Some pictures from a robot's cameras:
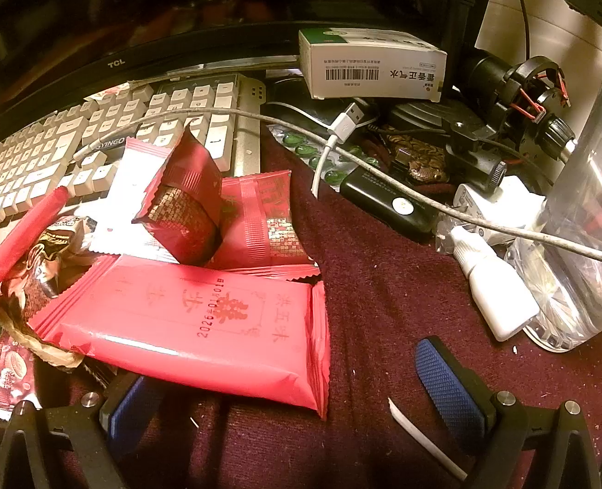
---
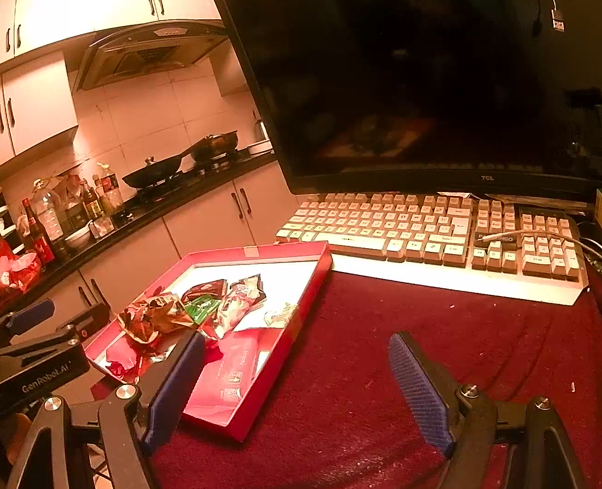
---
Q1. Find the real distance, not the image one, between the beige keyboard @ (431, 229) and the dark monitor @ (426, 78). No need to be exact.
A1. Close to 20 cm.

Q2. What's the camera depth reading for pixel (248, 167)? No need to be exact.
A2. About 132 cm from the camera.

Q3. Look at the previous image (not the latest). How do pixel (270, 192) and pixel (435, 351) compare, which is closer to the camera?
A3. It looks like pixel (435, 351) is nearer.

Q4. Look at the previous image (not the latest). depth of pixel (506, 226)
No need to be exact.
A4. Around 13 cm.

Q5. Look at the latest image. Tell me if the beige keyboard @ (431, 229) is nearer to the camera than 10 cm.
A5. no

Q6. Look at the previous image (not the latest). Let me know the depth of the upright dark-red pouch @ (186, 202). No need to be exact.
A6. That's 10 cm.

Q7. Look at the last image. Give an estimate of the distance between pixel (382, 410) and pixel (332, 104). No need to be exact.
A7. roughly 40 cm

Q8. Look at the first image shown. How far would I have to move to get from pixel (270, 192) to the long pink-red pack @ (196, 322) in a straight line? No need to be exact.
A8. About 8 cm, straight-line.

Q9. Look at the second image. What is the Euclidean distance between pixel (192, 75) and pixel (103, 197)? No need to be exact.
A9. It comes to 106 cm.

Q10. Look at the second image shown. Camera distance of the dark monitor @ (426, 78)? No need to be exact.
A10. Close to 30 cm.

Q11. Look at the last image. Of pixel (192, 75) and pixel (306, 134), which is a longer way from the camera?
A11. Pixel (192, 75) is farther.

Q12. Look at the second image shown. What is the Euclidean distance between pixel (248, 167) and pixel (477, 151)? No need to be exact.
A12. It comes to 114 cm.

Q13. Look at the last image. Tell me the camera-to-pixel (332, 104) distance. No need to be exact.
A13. Somewhere near 40 cm.

